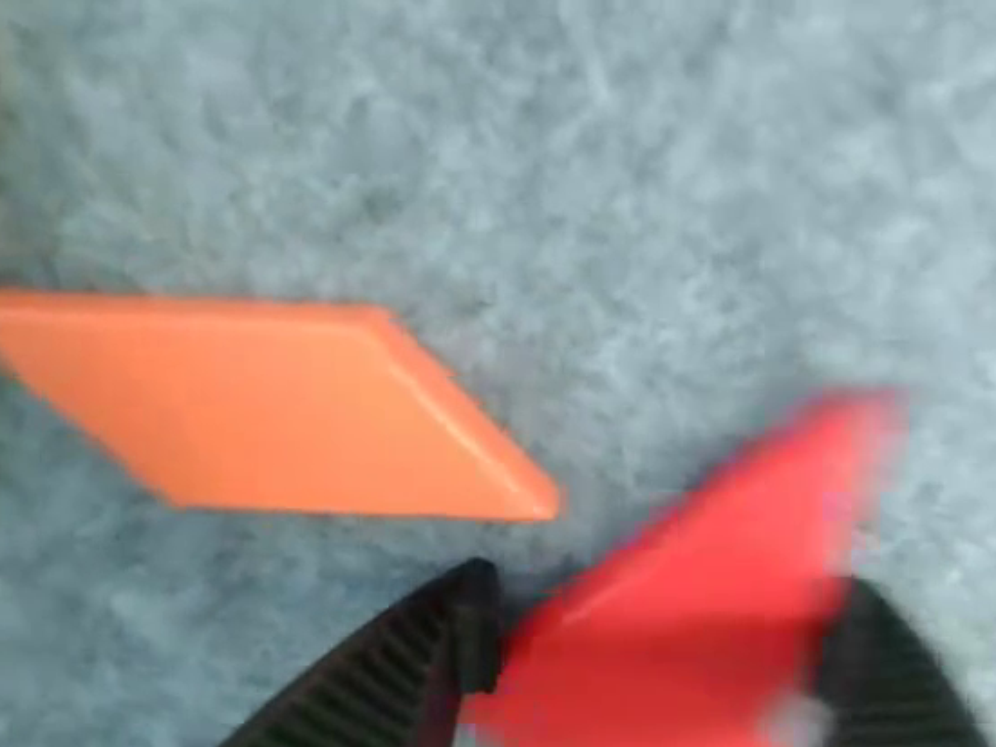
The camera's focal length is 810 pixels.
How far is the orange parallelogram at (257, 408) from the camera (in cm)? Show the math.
Actual size ≈ 2.7 cm
Edge pixels: (253, 509), (263, 301)
Apparent size = √((263 - 253)² + (509 - 301)²) = 208 px
Distance = focal length · actual size / apparent size = 810 · 2.7 / 208 = 10.5 cm
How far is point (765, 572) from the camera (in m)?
0.104
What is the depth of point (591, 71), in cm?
9.1
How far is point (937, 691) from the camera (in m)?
0.094
